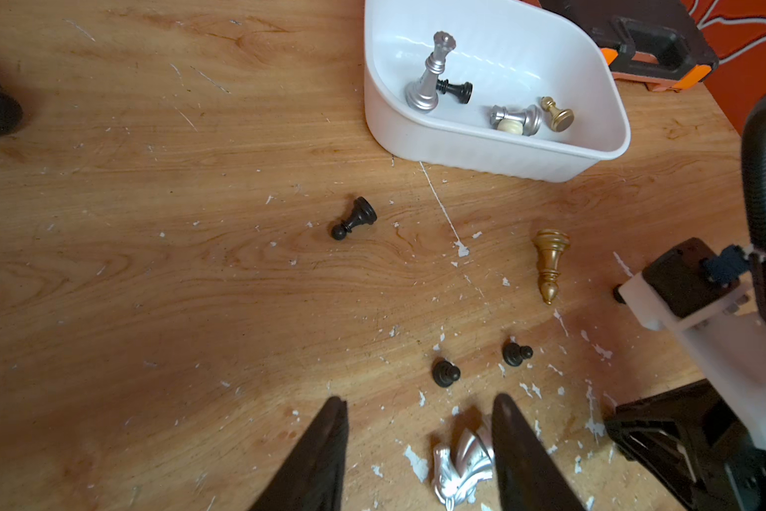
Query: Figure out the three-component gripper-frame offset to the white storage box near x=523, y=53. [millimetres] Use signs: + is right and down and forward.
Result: 115, -78, 340
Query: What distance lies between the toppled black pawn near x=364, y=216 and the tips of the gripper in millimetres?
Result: 158
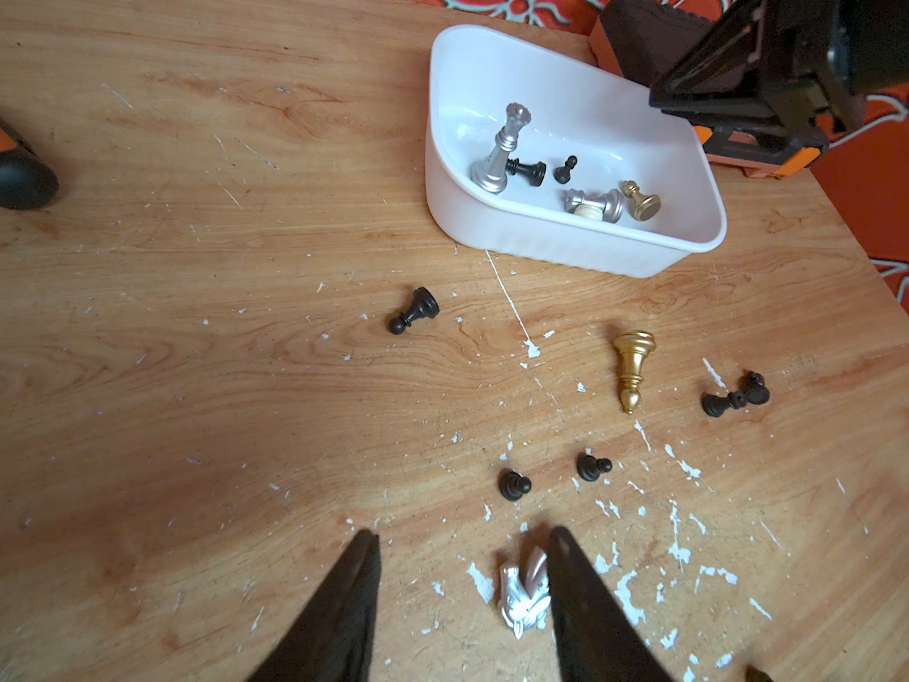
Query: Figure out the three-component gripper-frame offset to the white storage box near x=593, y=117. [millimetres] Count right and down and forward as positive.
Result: 123, -93, 338
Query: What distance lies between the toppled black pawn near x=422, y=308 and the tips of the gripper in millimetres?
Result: 164
